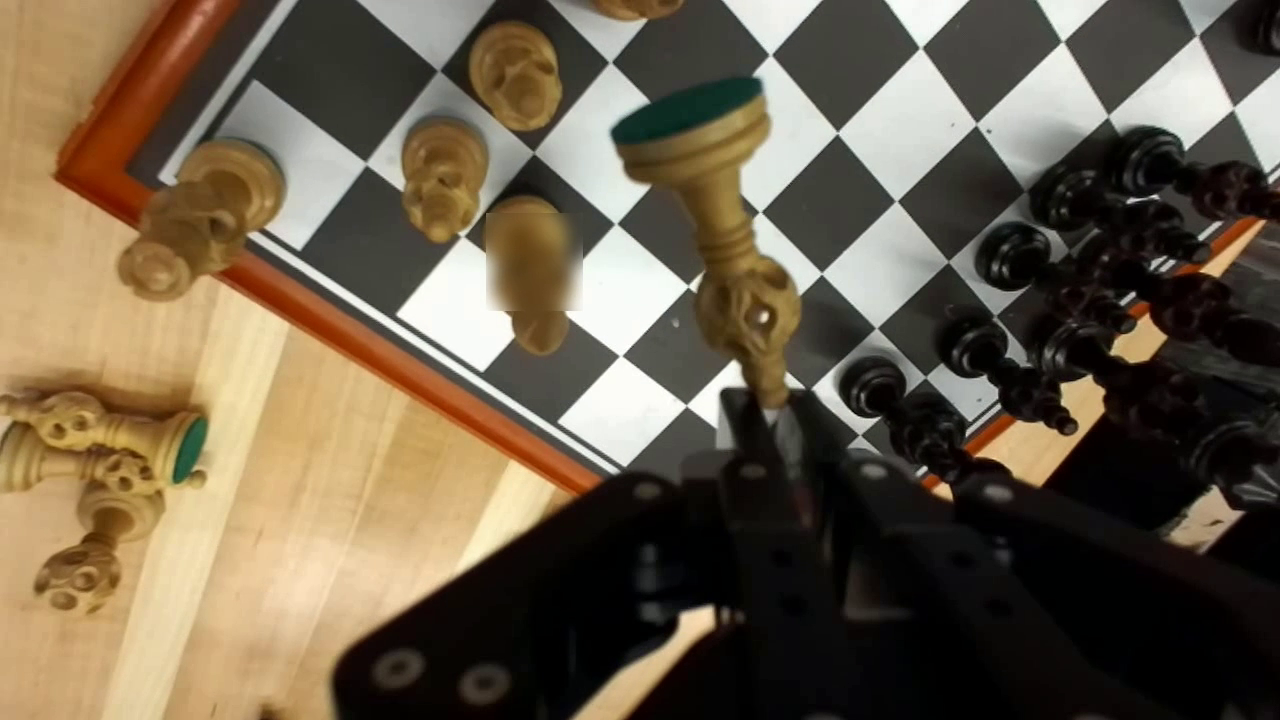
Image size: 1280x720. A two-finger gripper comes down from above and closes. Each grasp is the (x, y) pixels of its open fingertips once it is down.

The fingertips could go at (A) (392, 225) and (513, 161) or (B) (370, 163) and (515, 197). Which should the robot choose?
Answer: A

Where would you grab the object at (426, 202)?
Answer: [[402, 129], [466, 237]]

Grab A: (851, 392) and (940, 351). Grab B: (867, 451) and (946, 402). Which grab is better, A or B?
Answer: B

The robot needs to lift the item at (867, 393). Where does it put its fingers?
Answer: [[845, 477], [969, 368]]

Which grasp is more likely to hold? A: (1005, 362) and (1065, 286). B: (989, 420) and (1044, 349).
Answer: B

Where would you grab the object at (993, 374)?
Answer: [[989, 416], [1044, 352]]

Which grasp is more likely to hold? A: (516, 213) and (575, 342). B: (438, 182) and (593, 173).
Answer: A

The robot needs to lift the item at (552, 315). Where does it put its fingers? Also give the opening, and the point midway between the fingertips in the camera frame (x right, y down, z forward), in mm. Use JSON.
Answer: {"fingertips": [[460, 292], [603, 273]], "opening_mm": 42, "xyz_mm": [-32, -23, 219]}

